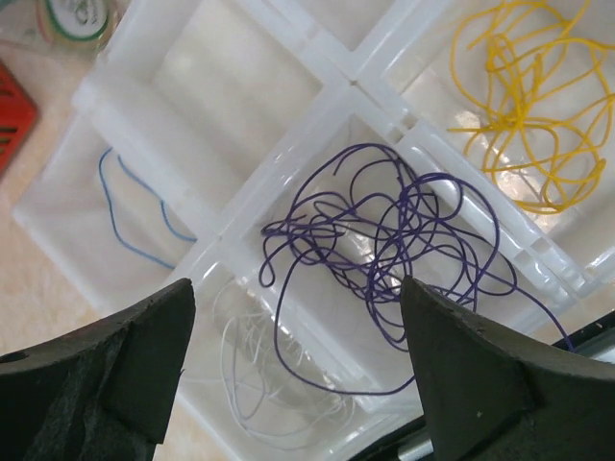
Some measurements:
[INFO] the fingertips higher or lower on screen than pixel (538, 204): lower
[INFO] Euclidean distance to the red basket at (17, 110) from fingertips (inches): 13.6
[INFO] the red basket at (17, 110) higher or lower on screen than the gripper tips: higher
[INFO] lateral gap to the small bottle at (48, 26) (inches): 6.8 left
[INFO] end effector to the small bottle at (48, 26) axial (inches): 7.5
